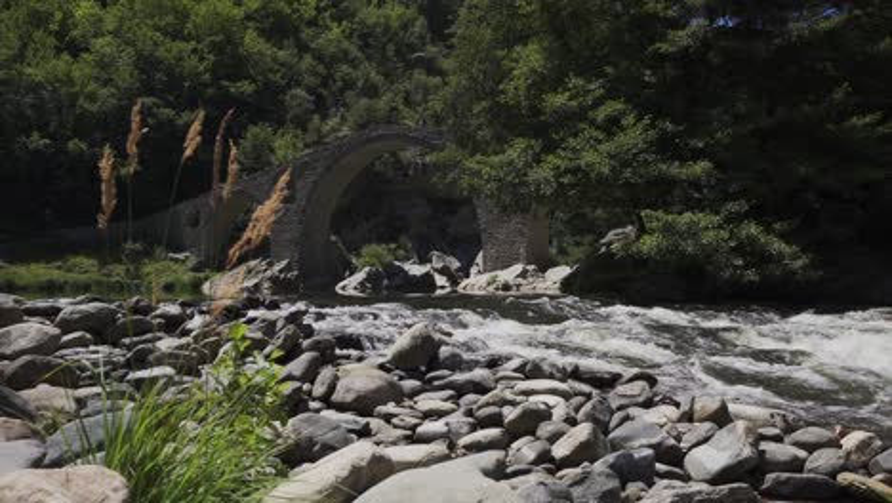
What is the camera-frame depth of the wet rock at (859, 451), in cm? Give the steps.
Opposite edges: (840, 445), (883, 445)
Physical size parallel to the image plane ≈ 23.2 cm
Size in pixels = 883 − 840 = 43 px
Focal length ≈ 730 px
Distance from the camera = focal length × physical size / size in pixels = 730 × 23.2 / 43 = 393.9 cm
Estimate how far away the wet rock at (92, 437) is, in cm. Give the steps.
Opposite edges: (44, 452), (131, 418)
Physical size parallel to the image plane ≈ 30.4 cm
Size in pixels = √((131 − 44)² + (452 − 418)²) = 93 px
Distance from the camera = focal length × physical size / size in pixels = 730 × 30.4 / 93 = 238.6 cm
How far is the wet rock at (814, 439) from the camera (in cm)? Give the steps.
Opposite edges: (786, 443), (833, 432)
Physical size parallel to the image plane ≈ 26.6 cm
Size in pixels = √((833 − 786)² + (443 − 432)²) = 48 px
Distance from the camera = focal length × physical size / size in pixels = 730 × 26.6 / 48 = 404.5 cm
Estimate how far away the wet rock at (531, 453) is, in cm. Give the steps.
Opposite edges: (509, 451), (550, 452)
Physical size parallel to the image plane ≈ 21.7 cm
Size in pixels = √((550 − 509)² + (452 − 451)²) = 41 px
Distance from the camera = focal length × physical size / size in pixels = 730 × 21.7 / 41 = 386.4 cm
